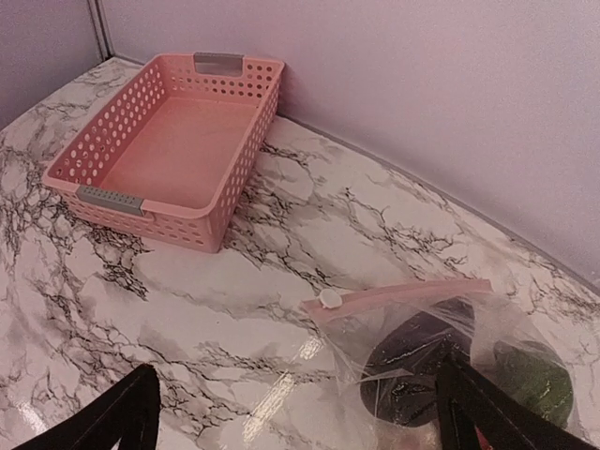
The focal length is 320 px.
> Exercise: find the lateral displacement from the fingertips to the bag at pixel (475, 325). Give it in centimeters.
right 19.2 cm
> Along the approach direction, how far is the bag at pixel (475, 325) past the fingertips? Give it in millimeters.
150 mm
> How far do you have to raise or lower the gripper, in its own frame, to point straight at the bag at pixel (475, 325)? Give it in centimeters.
down 13.6 cm
